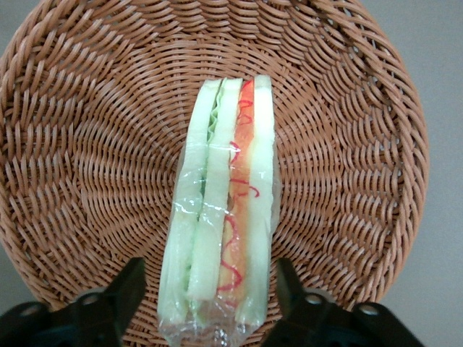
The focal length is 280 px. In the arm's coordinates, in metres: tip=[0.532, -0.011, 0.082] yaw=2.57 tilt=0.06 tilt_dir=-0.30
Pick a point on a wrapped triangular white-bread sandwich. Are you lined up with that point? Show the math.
Wrapped triangular white-bread sandwich: pixel (223, 210)
Where the gripper would land: (212, 267)
Error right in the image ≈ 0.009 m
Error up in the image ≈ 0.041 m
Image right, in the arm's axes = (cos(yaw), sin(yaw)) = (cos(2.57), sin(2.57)) = (-0.841, 0.541)
Image up, in the arm's axes = (-sin(yaw), cos(yaw)) = (-0.541, -0.841)
Move = error right · image right + error up · image up = 0.009 · (-0.841, 0.541) + 0.041 · (-0.541, -0.841) = (-0.030, -0.030) m
Goal = tip + move = (0.532, -0.011) + (-0.030, -0.030) = (0.502, -0.041) m
Distance to move = √((-0.030)² + (-0.030)²) = 0.042 m
Lined up (within 0.02 m)? 0.042 ≥ 0.02, so no
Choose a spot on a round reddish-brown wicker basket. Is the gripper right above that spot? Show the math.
Round reddish-brown wicker basket: pixel (87, 144)
Where the gripper would land: (212, 267)
Error right in the image ≈ -0.108 m
Error up in the image ≈ 0.068 m
Image right, in the arm's axes = (cos(yaw), sin(yaw)) = (cos(2.57), sin(2.57)) = (-0.841, 0.541)
Image up, in the arm's axes = (-sin(yaw), cos(yaw)) = (-0.541, -0.841)
Move = error right · image right + error up · image up = -0.108 · (-0.841, 0.541) + 0.068 · (-0.541, -0.841) = (0.054, -0.116) m
Goal = tip + move = (0.532, -0.011) + (0.054, -0.116) = (0.586, -0.127) m
Distance to move = √(0.054² + (-0.116)²) = 0.128 m
Lined up (within 0.02 m)? 0.128 ≥ 0.02, so no
